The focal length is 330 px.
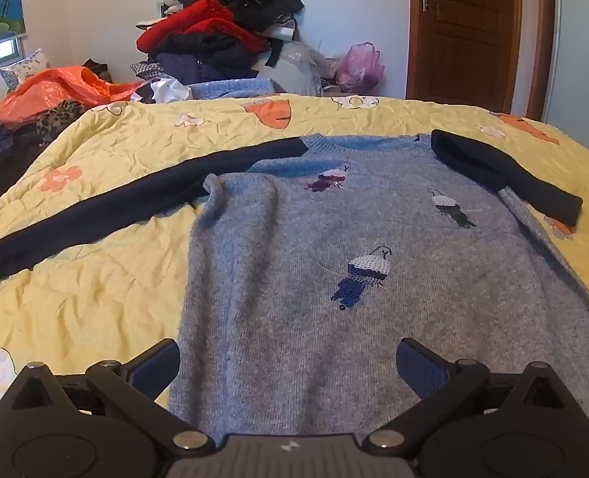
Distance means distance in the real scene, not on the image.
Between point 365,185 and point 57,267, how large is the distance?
35.4cm

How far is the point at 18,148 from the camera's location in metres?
0.519

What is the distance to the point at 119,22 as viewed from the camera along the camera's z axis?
193.6cm

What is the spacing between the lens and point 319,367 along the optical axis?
0.198 metres

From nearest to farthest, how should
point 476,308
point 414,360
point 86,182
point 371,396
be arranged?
point 414,360
point 371,396
point 476,308
point 86,182

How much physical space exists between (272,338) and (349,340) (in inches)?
2.06

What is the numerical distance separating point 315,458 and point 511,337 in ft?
0.719

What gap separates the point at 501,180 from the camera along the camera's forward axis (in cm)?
36.7

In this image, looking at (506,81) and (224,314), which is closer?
(224,314)

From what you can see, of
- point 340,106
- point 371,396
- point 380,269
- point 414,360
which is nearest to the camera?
point 414,360

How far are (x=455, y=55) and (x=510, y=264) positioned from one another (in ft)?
7.916

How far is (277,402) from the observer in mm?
181

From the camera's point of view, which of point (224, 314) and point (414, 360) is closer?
point (414, 360)

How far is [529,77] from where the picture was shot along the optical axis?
5.938ft

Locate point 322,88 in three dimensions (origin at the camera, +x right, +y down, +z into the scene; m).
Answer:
(0.171, -0.924, 1.903)

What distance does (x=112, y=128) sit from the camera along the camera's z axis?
0.607 meters

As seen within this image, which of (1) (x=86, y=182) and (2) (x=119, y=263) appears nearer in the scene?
(2) (x=119, y=263)

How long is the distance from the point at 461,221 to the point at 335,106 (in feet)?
1.367

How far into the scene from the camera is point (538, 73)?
1043mm

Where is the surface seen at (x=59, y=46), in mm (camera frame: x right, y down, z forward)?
(-1880, -1612, 1874)

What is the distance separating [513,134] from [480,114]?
0.379ft

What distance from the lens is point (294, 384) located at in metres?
0.190

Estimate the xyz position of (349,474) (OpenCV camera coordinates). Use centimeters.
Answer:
(1.0, 4.1, 4.8)
